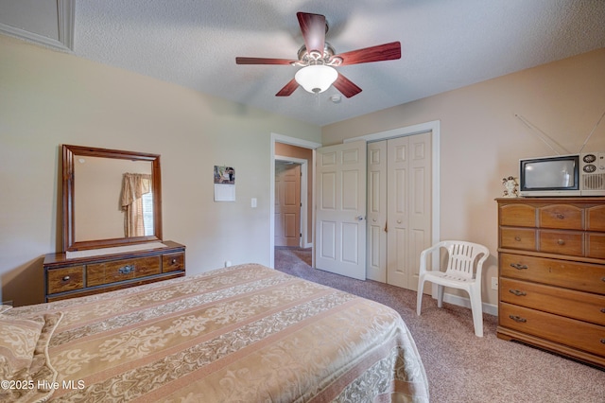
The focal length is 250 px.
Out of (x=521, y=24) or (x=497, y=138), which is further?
(x=497, y=138)

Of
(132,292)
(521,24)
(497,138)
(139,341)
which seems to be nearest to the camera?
(139,341)

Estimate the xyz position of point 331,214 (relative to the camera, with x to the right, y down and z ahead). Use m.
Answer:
(0.46, 0.21, 3.98)

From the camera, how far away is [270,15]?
1680 mm

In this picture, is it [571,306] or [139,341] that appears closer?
[139,341]

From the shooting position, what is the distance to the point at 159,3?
5.23 ft

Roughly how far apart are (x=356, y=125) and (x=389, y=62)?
153 centimetres

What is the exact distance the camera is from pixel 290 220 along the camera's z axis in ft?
20.4

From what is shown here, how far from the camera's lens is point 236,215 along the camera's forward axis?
3.23 m

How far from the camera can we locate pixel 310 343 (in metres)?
0.89

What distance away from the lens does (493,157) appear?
8.39 feet

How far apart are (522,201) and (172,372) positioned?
257 cm

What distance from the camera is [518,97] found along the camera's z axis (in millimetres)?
2412

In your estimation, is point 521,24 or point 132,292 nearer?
point 132,292

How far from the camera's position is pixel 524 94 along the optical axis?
7.82 ft

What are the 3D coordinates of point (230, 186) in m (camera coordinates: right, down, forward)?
(-0.92, -0.19, 3.16)

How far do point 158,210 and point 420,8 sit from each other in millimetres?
2825

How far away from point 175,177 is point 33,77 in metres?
1.29

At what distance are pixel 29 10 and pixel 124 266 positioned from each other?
1.89 metres

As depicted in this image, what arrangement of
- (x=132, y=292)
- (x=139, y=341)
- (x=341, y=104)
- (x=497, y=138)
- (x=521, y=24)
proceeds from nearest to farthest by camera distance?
(x=139, y=341) < (x=132, y=292) < (x=521, y=24) < (x=497, y=138) < (x=341, y=104)

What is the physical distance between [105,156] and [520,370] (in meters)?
3.75

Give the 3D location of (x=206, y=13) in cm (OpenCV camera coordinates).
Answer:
(-65, -128, 168)

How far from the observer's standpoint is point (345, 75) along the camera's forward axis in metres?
2.46
